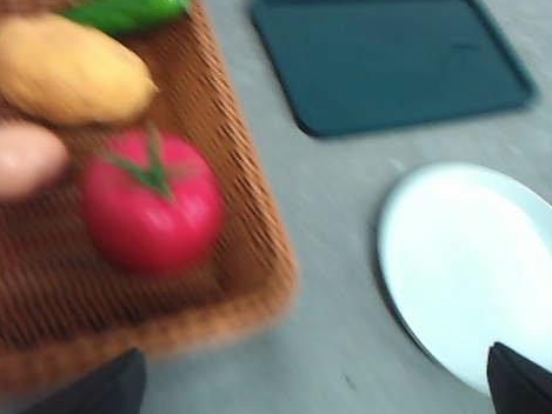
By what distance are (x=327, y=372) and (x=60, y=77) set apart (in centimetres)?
24.7

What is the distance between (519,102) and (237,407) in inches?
15.74

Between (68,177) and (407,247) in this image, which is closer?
(68,177)

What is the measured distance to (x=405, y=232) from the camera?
40.8cm

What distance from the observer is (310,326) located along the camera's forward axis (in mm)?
358

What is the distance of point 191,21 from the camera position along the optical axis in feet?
1.276

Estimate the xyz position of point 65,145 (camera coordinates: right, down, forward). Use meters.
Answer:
(-0.140, -0.041, 0.375)

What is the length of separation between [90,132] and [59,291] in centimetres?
11.6

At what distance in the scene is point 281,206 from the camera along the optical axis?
402mm

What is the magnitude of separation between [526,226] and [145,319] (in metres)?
0.316

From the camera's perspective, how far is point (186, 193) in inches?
11.69

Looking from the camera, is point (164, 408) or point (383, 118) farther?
point (383, 118)

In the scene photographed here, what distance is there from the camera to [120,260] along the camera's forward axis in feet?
0.996

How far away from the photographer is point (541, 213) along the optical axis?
1.446 ft

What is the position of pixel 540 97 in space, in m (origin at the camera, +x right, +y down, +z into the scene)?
(0.273, -0.114, 0.540)

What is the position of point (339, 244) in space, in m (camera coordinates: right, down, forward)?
(0.048, 0.028, 0.397)

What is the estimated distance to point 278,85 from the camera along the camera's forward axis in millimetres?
462

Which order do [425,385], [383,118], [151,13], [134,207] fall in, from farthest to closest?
[383,118] > [151,13] > [425,385] > [134,207]

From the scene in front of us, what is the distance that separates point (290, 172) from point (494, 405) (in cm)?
31.7

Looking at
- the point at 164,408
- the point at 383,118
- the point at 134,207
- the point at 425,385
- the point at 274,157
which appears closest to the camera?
the point at 134,207

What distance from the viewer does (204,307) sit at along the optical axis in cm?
34.2

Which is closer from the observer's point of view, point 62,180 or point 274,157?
point 62,180

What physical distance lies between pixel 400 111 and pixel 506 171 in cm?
11.2
